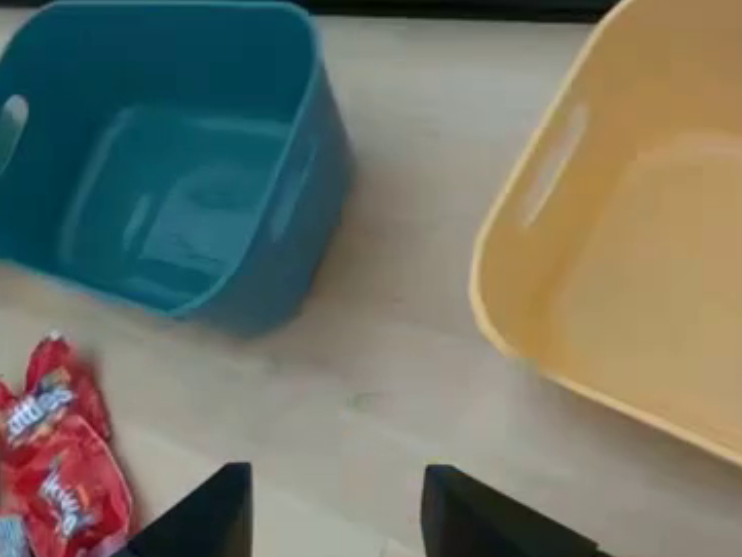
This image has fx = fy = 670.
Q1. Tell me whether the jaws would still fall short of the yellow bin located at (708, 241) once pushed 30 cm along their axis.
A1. No.

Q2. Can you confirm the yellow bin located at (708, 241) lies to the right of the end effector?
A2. Yes.

